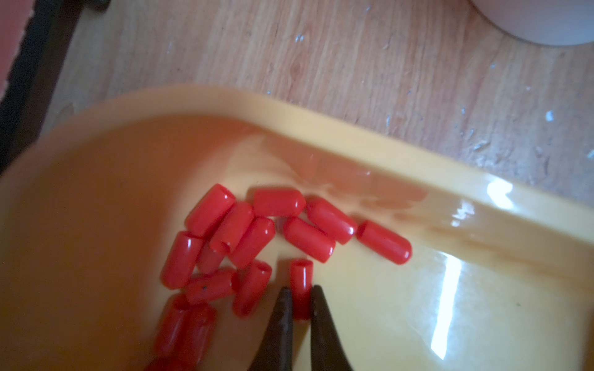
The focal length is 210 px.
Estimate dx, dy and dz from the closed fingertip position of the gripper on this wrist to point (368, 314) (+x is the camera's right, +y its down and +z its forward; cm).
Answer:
(3.1, 0.8, 0.1)

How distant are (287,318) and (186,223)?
5.9 centimetres

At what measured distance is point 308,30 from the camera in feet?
0.349

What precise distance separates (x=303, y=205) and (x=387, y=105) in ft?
0.201

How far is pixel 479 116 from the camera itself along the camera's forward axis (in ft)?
0.326

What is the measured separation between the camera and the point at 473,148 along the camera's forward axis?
99mm

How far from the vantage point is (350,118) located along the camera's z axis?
103 mm

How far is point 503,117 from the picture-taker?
9.9cm

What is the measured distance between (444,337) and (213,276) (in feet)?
0.352

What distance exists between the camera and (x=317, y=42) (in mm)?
106

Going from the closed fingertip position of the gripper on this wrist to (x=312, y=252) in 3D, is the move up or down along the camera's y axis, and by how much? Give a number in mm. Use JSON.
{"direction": "up", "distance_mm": 20}

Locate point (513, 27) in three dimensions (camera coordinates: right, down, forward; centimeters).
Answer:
(10.2, -6.8, 9.9)

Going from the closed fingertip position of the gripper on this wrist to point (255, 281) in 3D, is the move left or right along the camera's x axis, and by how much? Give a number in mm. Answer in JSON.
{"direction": "left", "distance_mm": 21}

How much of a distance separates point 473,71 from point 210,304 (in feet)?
0.542

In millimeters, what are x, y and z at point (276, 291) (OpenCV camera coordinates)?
(-11, 50, 99)

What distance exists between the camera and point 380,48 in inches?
4.08

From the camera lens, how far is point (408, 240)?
0.097 m

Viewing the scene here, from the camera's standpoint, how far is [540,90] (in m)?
0.099

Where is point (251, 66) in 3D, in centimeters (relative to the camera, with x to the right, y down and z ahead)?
(-2.5, -5.5, 10.7)

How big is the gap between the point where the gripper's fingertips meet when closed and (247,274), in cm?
2.7

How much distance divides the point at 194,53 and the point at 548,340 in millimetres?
209

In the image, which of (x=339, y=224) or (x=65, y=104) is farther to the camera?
(x=65, y=104)

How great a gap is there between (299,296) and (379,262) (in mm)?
40
